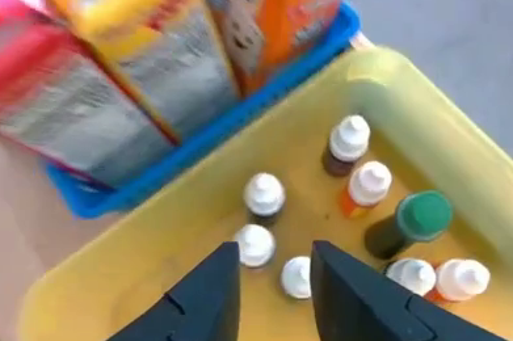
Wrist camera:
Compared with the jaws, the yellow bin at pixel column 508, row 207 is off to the right.
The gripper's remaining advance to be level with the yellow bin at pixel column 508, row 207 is 61 mm.
